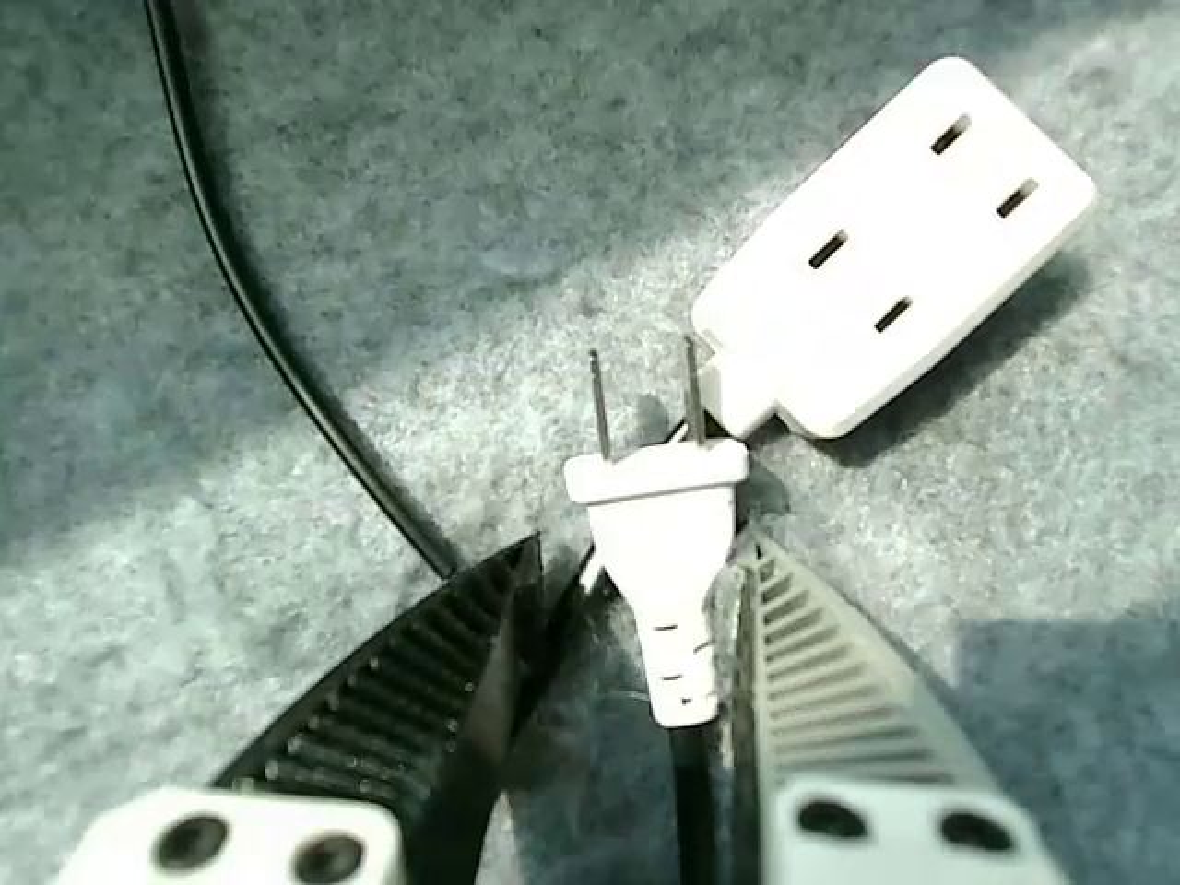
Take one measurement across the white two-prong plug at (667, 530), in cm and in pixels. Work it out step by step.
Actual size: about 2.0 cm
Edges: (600, 557), (735, 505)
Size in the image = sqrt((735 - 600)^2 + (557 - 505)^2) = 145 px
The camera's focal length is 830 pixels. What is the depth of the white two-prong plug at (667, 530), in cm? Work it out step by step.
Distance = focal length * actual size / size in the image = 830 * 2.0 / 145 = 11.4 cm
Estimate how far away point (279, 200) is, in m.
0.13
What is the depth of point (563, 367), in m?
0.13
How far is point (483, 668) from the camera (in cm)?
10.0
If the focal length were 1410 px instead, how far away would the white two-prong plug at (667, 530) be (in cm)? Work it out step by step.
Distance = focal length * actual size / size in the image = 1410 * 2.0 / 145 = 19.4 cm
